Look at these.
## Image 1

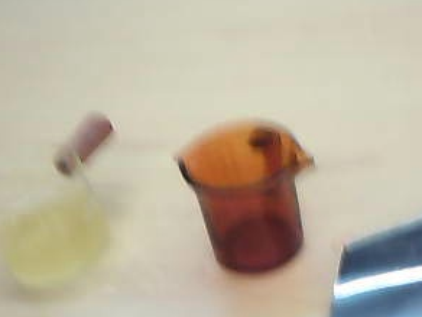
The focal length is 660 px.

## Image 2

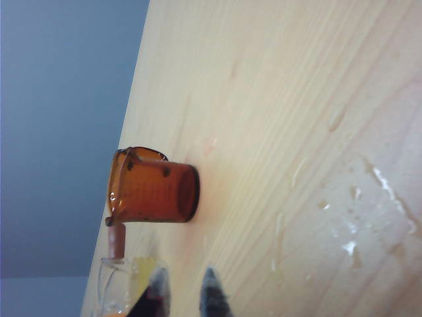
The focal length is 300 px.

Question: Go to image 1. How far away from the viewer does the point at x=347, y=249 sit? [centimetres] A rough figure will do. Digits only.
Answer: 31

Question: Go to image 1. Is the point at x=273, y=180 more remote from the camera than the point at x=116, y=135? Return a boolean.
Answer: false

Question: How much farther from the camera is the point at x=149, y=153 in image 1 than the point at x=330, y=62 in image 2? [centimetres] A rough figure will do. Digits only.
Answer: 32

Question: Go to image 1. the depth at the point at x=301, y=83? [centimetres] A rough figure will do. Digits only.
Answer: 48

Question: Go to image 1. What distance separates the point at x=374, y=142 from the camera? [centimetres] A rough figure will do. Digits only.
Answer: 41

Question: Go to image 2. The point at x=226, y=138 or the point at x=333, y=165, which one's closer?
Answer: point at x=333, y=165

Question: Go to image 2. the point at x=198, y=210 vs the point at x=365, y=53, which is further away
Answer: point at x=198, y=210

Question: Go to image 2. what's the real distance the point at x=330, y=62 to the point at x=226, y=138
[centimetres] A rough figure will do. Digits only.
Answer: 9

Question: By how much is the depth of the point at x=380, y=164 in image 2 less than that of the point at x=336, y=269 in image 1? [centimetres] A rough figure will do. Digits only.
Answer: 23

